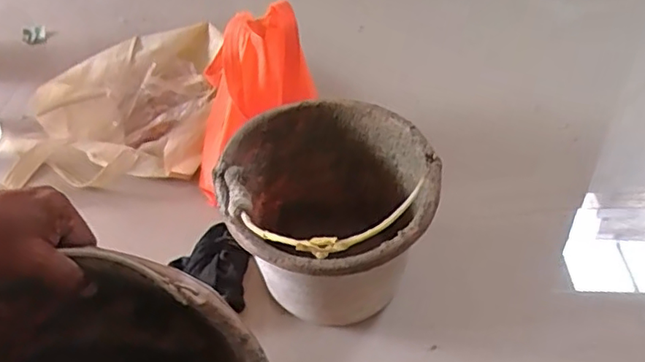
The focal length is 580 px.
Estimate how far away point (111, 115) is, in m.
0.983
